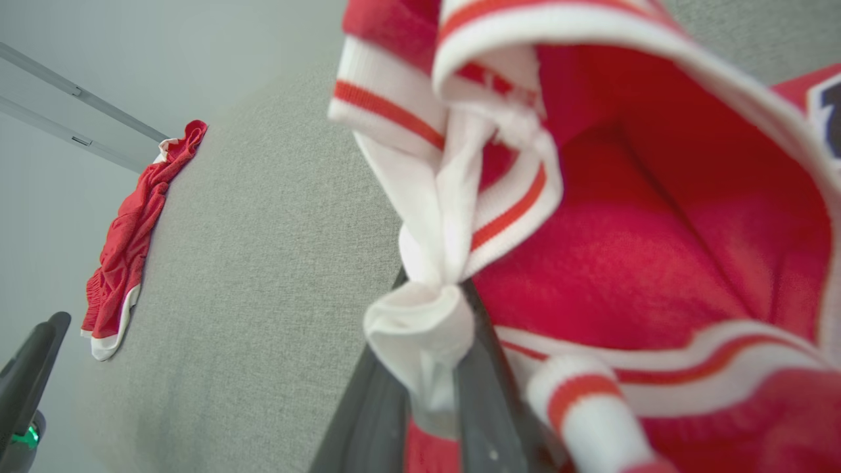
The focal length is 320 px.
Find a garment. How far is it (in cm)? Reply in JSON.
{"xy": [115, 280], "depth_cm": 36.3}
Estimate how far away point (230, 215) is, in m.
0.306
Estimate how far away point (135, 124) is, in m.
1.018
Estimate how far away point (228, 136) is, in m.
0.405
